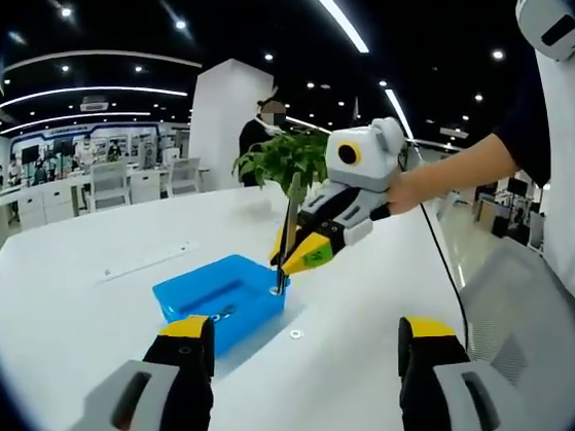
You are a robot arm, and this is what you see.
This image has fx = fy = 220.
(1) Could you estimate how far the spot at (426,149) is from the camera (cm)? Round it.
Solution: Approximately 465 cm.
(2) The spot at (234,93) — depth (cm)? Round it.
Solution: Looks like 296 cm.
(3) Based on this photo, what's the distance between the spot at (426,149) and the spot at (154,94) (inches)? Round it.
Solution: About 275 in, straight-line.
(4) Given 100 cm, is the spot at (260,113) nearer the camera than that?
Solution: no
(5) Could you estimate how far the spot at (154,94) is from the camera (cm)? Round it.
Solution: Roughly 392 cm.
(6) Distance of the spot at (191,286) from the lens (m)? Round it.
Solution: The depth is 0.29 m.
